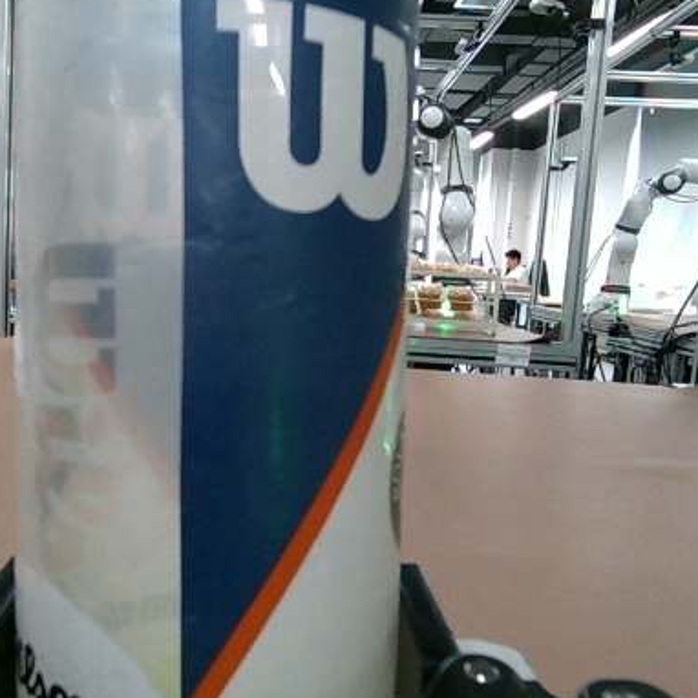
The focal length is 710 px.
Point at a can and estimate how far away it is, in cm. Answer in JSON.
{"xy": [220, 340], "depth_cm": 9.7}
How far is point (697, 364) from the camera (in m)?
1.125
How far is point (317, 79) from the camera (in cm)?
9.7
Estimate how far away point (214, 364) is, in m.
0.097
